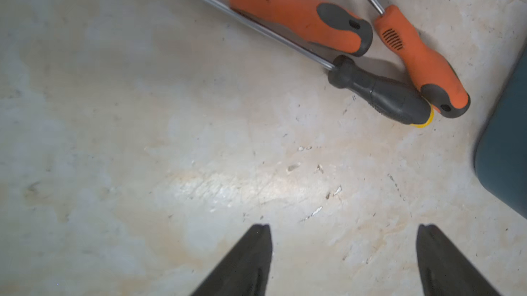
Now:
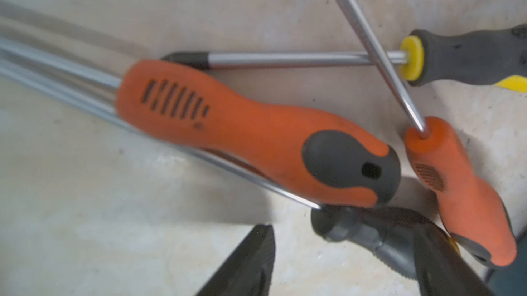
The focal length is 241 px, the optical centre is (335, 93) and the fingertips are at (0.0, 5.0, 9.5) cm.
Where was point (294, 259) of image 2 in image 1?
[323, 126]
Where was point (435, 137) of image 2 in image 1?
[388, 11]
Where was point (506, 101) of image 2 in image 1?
[436, 3]
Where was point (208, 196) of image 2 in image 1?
[268, 71]
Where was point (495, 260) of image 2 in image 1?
[453, 101]
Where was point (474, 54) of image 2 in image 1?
out of view
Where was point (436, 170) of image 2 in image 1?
[393, 30]
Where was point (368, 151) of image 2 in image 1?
[351, 15]
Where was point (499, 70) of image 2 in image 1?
out of view
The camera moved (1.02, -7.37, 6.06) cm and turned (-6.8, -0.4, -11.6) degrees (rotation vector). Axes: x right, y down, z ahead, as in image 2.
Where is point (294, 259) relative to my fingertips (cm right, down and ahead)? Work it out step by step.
Same point in image 1: (323, 126)
Lens distortion: small
Corrected for the turn = (323, 126) rotated by (6.8, 0.4, 11.6) degrees = (321, 94)
Disparity in y = 94 - 259 = -165 px
Pixels from centre = 94 - 93 = 1 px
Depth = (focal length × move down - pixels from centre × move ahead) / disparity = (241 × (-7.37) - 1 × 6.06) / (-165) = (-1776.17 - 6.06) / (-165) = -1782.23 / (-165) = 10.8 cm
Right of the camera ≈ -1.9 cm
Down from the camera ≈ 7.0 cm
From the fingertips = (right, down, depth) - fingertips = (-1.9, 7.0, 10.8) - (0.0, 5.0, 9.5) = (-1.9, 2.0, 1.3) cm
Would closing now pinch that exact spot? no
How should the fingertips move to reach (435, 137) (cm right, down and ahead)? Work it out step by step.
Same point in image 1: (388, 11)
Lens distortion: small, but non-square pixels can throw off triangulation
Depth ≈ 8.9 cm
Right of the camera = (x - centre x) × depth / focal length = (435 - 335) × 8.9 / 241 = 3.7 cm
Down from the camera = (y - centre y) × depth / focal length = (137 - 93) × 8.9 / 241 = 1.6 cm
From the fingertips = (right, down, depth) - fingertips = (3.7, 1.6, 8.9) - (0.0, 5.0, 9.5) = (3.7, -3.4, -0.6) cm
Would closing now pinch that exact spot? no
